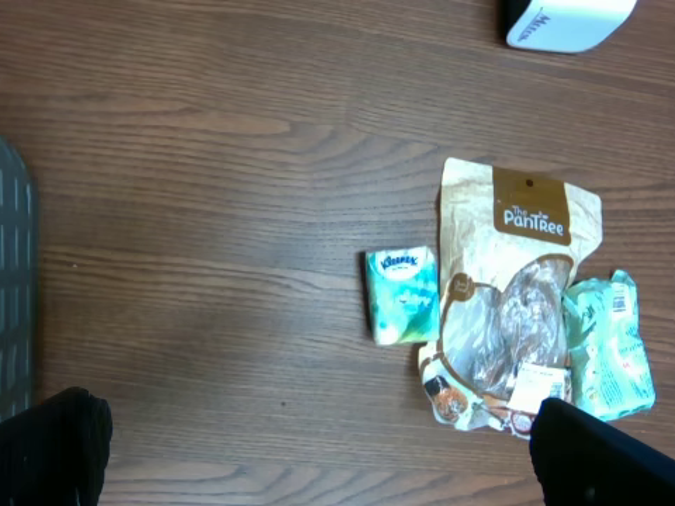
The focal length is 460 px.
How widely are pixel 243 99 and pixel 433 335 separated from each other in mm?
248

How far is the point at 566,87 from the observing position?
43.2 cm

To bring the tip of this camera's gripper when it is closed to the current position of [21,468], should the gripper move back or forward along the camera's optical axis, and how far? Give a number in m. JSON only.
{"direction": "back", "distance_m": 0.026}

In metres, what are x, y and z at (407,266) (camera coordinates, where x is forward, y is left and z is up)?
(0.361, -0.054, -0.010)

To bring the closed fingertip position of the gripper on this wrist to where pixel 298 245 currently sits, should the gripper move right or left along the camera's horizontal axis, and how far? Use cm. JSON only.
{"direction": "left", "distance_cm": 2.7}

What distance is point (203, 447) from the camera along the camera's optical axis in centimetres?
36.0

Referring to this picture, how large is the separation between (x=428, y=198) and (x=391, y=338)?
4.95 inches

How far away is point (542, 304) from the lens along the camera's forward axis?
38.8cm

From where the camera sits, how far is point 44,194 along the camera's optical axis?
342mm

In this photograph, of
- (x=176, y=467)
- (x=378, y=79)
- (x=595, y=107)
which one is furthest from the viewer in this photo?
(x=595, y=107)

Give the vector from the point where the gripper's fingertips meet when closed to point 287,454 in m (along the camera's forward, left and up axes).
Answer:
(0.278, 0.036, -0.132)

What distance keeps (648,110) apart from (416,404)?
0.36 m

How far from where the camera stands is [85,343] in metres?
0.34

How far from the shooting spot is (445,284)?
384mm

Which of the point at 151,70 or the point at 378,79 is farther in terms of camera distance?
the point at 378,79

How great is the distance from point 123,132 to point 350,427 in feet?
1.00

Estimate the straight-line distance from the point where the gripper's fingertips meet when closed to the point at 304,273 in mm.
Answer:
286

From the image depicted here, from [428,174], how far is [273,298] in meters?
0.17

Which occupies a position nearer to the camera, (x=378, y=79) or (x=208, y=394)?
(x=208, y=394)

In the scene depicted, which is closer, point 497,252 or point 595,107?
point 497,252

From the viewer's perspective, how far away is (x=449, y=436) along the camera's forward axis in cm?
40.0

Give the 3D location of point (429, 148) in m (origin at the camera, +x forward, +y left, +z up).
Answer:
(0.404, -0.080, 0.092)

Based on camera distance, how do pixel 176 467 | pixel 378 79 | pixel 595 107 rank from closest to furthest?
pixel 176 467, pixel 378 79, pixel 595 107

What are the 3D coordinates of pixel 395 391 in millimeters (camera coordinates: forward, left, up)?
(392, -49, -118)

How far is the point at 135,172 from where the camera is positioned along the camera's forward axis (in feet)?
1.17

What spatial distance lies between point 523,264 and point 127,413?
0.34 m

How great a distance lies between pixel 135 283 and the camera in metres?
0.35
